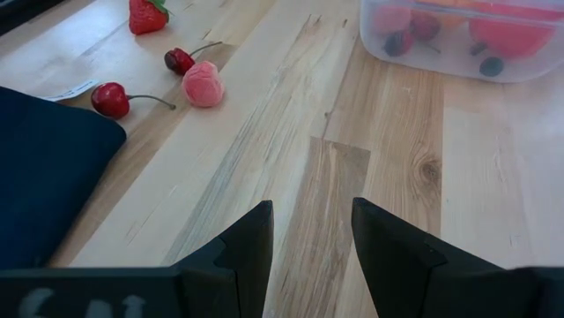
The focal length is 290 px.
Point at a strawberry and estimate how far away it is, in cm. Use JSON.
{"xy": [148, 14], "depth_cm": 25.8}
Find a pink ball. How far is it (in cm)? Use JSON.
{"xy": [203, 84], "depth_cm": 19.6}
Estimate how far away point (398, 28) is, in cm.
21.4
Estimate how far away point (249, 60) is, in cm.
24.5
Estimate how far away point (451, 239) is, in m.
0.148
